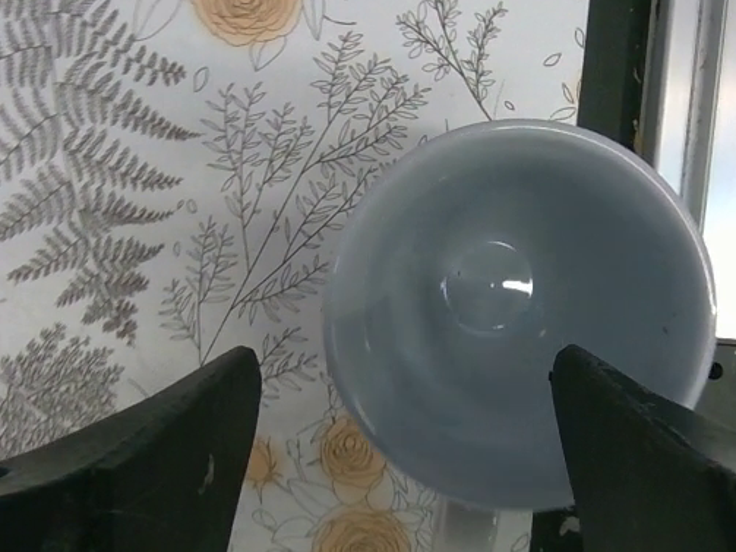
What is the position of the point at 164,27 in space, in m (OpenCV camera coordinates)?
(-0.073, -0.090, 0.236)

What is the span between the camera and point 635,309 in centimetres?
14.5

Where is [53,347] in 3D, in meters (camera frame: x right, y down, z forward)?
(-0.120, 0.028, 0.249)

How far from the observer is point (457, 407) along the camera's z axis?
154 millimetres

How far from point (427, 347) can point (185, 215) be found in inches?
4.78

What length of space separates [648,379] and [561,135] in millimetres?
60

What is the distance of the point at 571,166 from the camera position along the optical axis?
0.135m

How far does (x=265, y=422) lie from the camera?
0.243 meters

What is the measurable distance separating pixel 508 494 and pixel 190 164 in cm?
16.6

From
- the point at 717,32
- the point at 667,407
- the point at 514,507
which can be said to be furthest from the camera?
the point at 717,32

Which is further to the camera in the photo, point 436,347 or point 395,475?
point 395,475

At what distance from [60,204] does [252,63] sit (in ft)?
0.294

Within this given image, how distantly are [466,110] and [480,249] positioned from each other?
0.077 meters

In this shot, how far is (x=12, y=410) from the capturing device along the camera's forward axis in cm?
25.3

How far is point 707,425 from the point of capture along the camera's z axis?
3.68 inches

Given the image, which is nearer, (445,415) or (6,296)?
(445,415)

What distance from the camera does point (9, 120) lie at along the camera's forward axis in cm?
24.4

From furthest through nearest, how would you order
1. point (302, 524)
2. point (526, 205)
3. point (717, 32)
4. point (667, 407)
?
point (302, 524) → point (717, 32) → point (526, 205) → point (667, 407)

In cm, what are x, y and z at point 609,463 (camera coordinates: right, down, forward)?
(4.2, 3.3, 10.7)

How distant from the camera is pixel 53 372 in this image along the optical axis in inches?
9.85

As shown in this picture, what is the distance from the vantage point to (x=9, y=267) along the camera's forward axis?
0.249 metres

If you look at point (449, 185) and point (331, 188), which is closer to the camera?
point (449, 185)

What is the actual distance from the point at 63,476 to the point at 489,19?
0.202 metres
